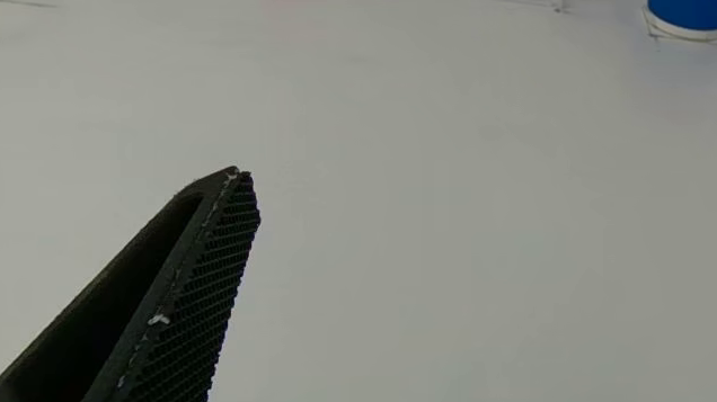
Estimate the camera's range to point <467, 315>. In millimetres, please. Approximately 285 mm.
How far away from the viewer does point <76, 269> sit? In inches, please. Approximately 12.0 in.
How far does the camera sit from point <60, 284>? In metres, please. Approximately 0.298 m.
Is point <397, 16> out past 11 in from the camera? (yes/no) Yes.
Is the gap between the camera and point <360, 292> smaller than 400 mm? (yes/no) Yes.
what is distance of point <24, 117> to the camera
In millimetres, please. Approximately 386 mm.
